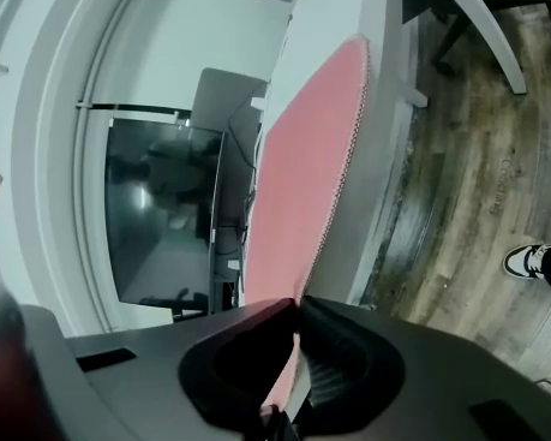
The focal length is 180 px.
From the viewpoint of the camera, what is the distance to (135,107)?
2.477ft

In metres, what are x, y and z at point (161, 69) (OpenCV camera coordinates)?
(-0.631, -0.786, 0.718)

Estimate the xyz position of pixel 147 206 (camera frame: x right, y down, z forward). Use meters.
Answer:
(-0.395, -0.039, 0.508)

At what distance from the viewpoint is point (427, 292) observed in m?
0.64

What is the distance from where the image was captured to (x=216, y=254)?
70.2 cm

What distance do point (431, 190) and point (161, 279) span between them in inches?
46.59

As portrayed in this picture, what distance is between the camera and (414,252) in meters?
0.74

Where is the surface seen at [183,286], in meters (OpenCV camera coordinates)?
(-0.331, 0.236, 0.611)

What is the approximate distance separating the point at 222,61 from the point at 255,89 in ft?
1.50

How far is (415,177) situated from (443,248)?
1.253 feet

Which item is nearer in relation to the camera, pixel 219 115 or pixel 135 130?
pixel 135 130

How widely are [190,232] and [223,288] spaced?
2.634ft

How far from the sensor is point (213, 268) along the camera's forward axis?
614mm

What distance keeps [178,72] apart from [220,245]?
3.010 ft

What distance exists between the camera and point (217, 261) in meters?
0.72

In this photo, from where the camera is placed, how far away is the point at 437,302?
0.59m

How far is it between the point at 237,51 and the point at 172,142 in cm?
74.1

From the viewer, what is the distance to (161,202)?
51.4 centimetres

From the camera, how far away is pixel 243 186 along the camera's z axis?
67.4 centimetres

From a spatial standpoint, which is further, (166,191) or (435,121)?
(435,121)
